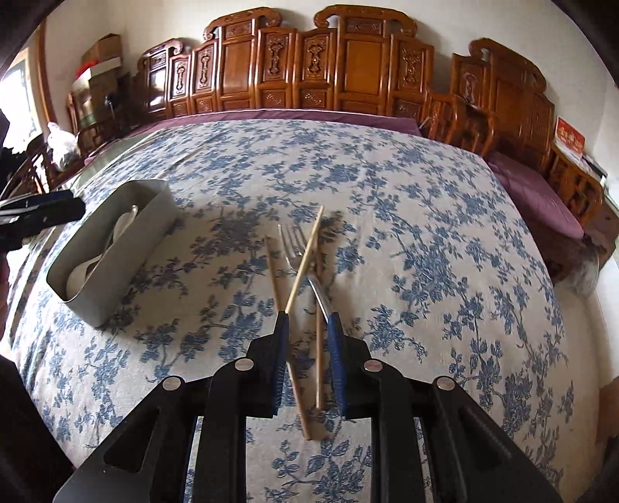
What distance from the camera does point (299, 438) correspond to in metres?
0.136

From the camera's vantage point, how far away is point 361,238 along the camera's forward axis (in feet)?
0.866

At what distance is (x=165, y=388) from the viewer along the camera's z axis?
0.199 ft

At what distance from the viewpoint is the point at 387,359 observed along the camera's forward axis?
0.175 metres

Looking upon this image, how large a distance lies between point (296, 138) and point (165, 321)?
17.13 inches

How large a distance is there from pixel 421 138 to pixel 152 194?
1.989 ft

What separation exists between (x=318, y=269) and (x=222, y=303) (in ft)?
0.321

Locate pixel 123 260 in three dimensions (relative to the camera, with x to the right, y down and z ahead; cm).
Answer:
(-20.5, 0.0, 20.6)

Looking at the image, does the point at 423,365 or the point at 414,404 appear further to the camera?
the point at 423,365

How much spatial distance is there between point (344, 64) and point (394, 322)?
123.4 cm

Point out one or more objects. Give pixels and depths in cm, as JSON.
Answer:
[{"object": "fork", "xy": [290, 240], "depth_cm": 26.2}, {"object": "chopsticks", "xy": [310, 247], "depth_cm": 24.3}]

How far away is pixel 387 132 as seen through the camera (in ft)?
1.683

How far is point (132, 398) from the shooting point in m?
0.141

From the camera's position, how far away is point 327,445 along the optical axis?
131 mm

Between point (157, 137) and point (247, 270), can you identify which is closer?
point (247, 270)

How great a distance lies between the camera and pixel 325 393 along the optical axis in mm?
158

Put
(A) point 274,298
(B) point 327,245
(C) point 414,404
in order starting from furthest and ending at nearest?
(B) point 327,245 > (A) point 274,298 > (C) point 414,404

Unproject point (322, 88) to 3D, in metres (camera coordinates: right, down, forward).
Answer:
(0.071, -0.875, 0.973)
